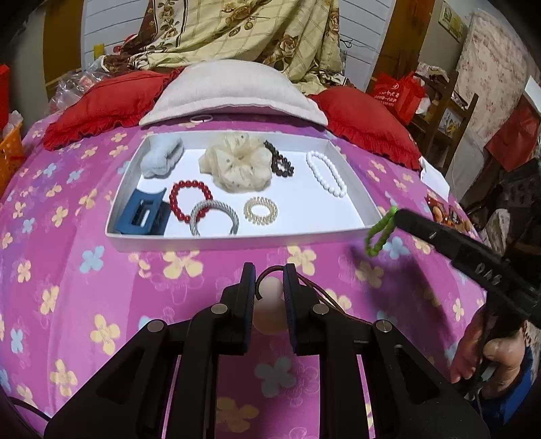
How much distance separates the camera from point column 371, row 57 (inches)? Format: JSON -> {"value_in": 34.4}
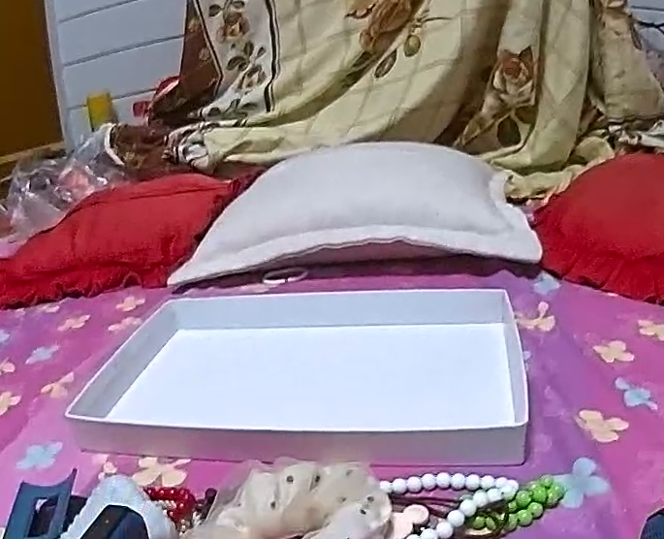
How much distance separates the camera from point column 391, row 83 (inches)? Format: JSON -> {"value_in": 43.5}
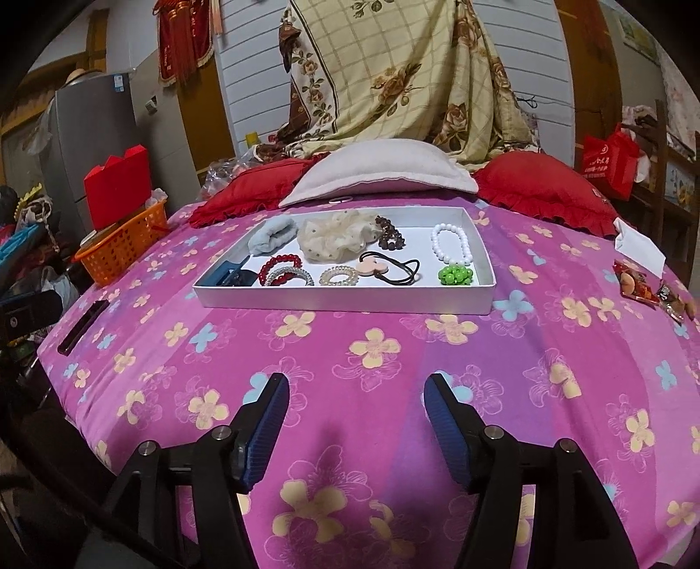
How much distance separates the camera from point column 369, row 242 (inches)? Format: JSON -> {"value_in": 14.3}
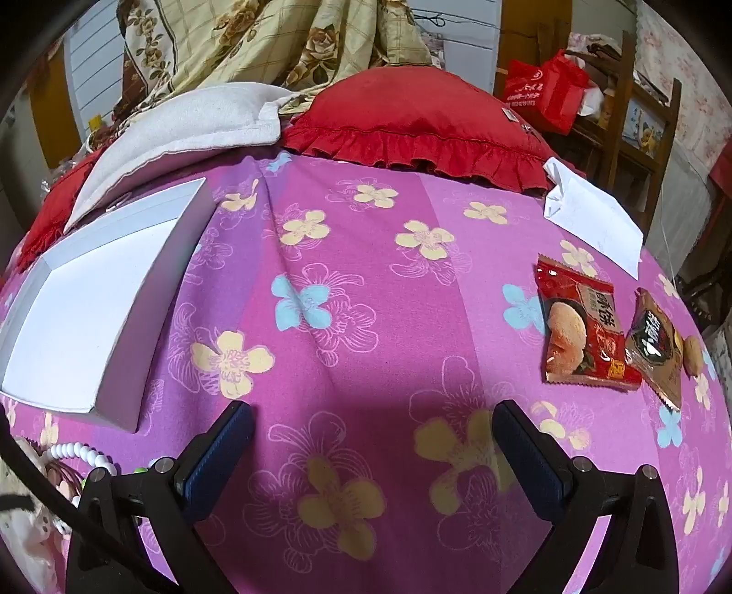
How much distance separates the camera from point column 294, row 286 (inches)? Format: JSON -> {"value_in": 6.0}
